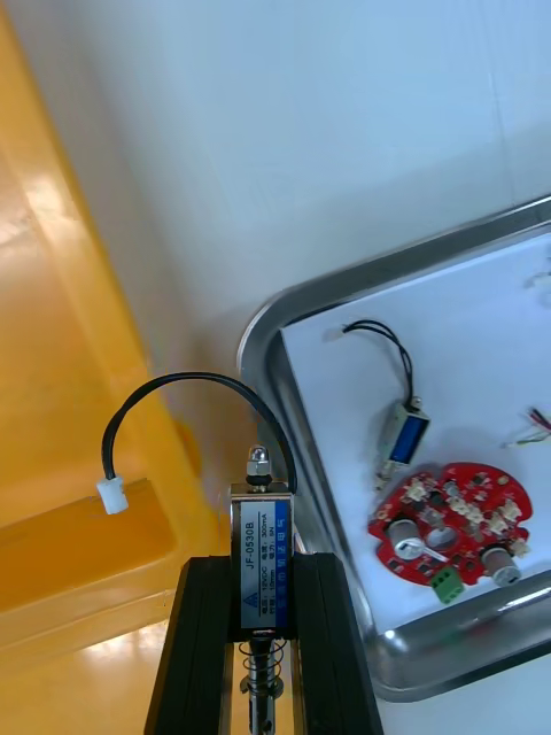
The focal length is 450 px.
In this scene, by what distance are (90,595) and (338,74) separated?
0.250 meters

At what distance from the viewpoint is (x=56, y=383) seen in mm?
226

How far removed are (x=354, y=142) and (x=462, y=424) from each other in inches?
6.32

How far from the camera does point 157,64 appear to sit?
197 mm

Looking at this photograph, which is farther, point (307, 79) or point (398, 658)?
point (398, 658)

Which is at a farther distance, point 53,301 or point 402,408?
point 402,408

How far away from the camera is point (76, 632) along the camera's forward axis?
18.5 cm

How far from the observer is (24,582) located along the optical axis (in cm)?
19.3

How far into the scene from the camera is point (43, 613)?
0.181m

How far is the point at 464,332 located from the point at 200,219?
0.148m

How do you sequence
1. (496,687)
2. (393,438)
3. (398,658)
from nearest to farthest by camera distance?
(393,438), (398,658), (496,687)

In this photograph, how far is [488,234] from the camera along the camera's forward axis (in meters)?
0.198

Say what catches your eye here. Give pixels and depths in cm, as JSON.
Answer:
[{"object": "tray", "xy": [258, 369], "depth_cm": 20.7}]

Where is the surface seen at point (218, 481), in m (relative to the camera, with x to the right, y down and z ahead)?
(-0.025, 0.069, 0.249)

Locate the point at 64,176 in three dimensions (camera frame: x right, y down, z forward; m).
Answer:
(-0.064, -0.058, 0.143)

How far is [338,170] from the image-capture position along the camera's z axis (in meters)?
0.215

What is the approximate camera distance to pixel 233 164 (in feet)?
0.689

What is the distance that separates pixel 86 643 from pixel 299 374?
0.152m
